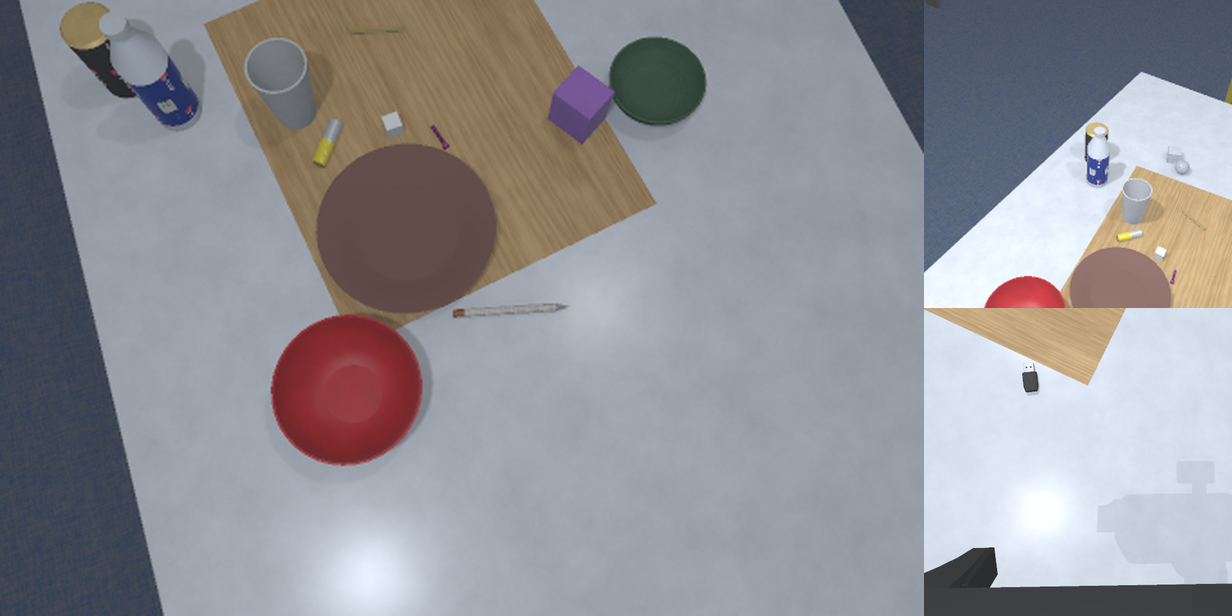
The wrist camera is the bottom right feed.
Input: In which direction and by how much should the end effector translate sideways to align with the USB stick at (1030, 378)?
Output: 10.9 cm left
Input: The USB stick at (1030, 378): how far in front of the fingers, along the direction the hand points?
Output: Approximately 29.6 cm
